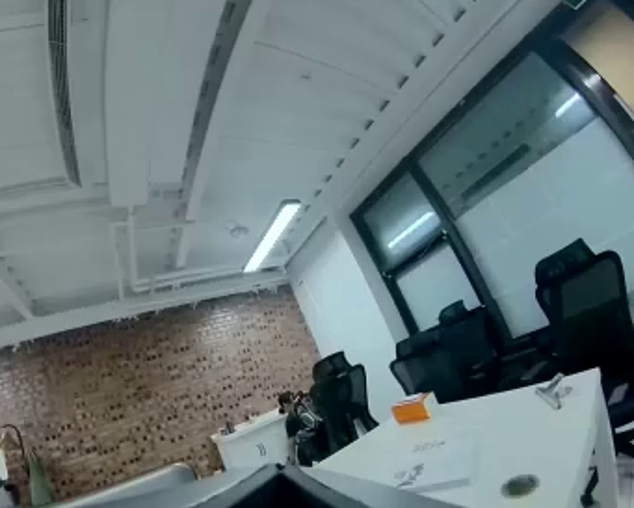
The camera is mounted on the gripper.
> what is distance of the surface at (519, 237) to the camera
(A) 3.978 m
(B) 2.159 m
B
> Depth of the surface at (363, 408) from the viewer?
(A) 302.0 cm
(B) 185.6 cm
B
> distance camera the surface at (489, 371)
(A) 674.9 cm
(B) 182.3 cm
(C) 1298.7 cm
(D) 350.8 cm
B
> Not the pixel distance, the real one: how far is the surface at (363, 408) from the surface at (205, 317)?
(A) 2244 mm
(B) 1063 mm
A
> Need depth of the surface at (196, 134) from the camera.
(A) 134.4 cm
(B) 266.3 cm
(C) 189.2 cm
C
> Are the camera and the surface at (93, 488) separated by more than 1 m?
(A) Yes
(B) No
A
